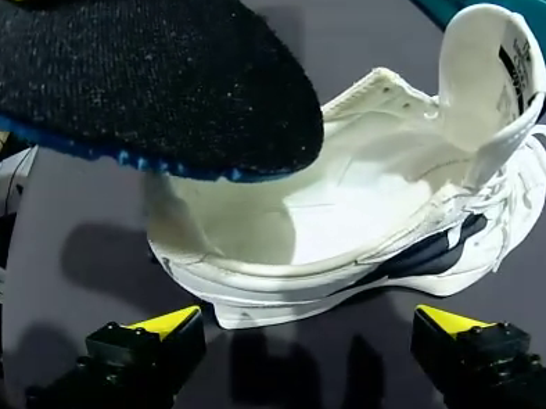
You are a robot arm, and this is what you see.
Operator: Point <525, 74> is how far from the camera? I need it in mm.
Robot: 63 mm
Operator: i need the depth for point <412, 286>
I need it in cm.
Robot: 17.5 cm
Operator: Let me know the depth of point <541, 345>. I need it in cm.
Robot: 14.2 cm
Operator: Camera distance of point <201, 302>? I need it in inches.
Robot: 7.6 in
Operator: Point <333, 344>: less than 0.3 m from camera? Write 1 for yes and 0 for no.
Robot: 1
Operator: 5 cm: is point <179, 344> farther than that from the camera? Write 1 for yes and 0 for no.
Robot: 1
